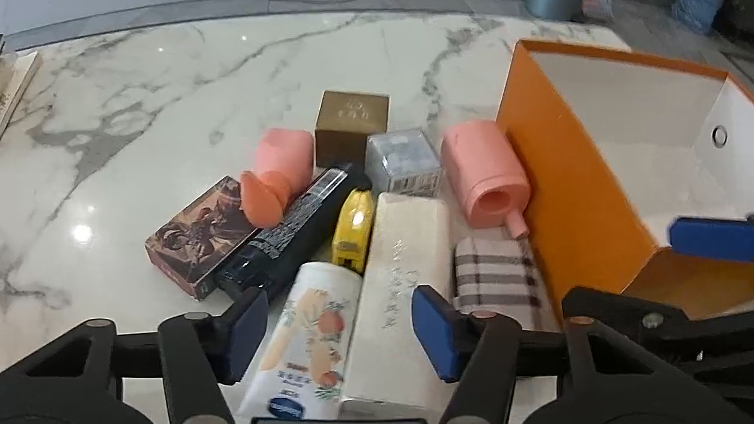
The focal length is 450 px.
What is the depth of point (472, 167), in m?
0.319
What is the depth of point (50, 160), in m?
0.389
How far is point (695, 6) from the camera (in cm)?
174.7
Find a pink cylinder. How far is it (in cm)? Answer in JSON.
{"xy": [487, 177], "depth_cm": 30.9}
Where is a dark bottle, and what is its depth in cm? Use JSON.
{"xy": [271, 259], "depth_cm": 28.1}
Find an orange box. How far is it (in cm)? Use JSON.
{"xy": [624, 142], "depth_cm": 41.6}
